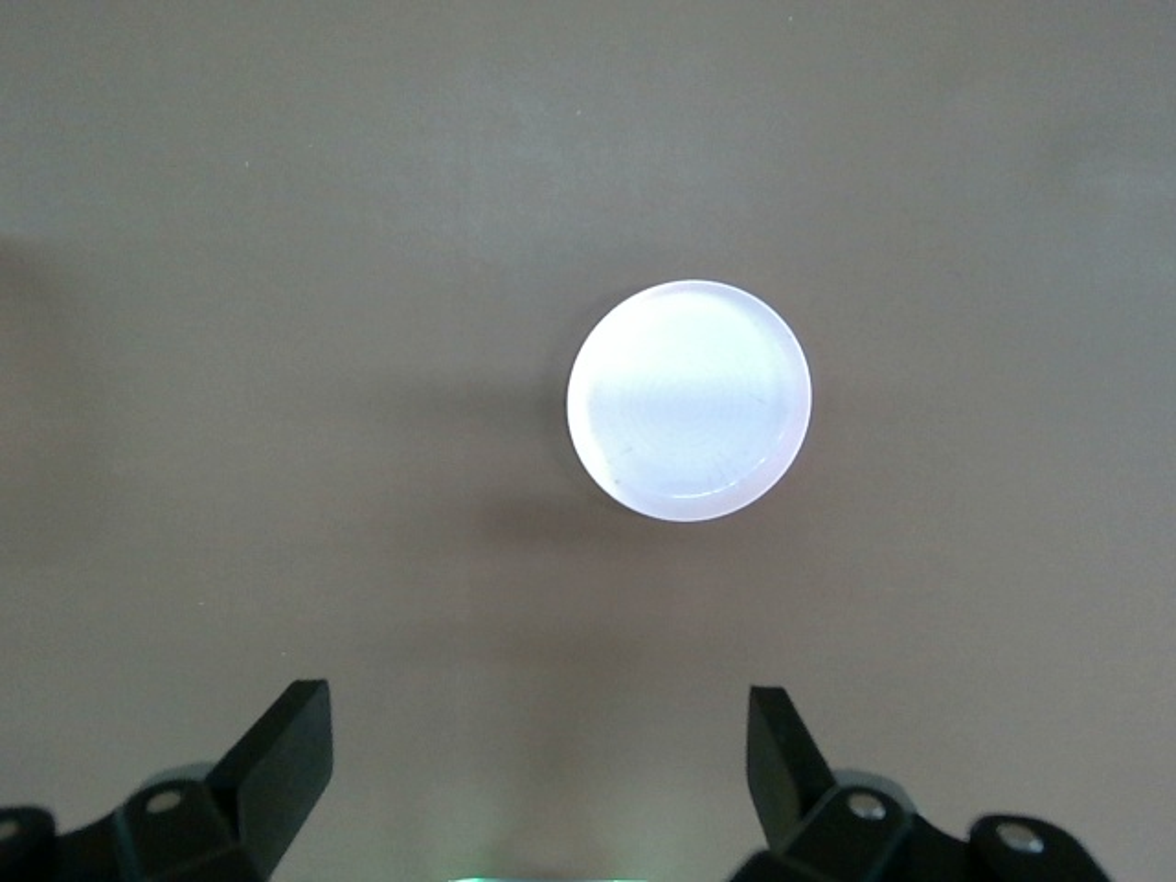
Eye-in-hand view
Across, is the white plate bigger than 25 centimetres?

nope

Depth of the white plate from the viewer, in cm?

I'd say 55.2 centimetres.

